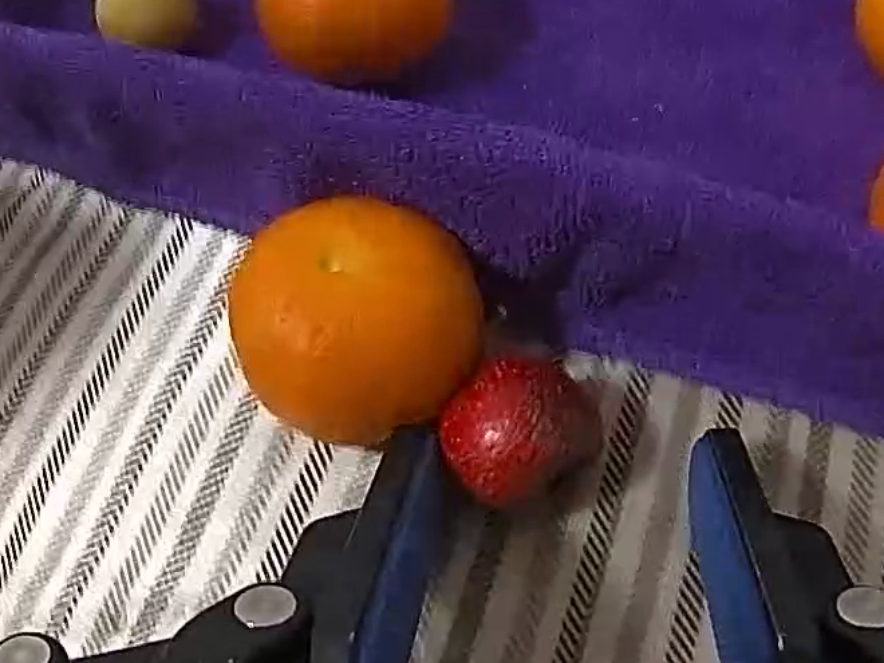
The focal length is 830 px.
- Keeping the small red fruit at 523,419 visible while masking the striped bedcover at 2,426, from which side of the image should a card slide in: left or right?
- left
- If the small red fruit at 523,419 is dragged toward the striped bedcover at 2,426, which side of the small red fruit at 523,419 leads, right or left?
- left
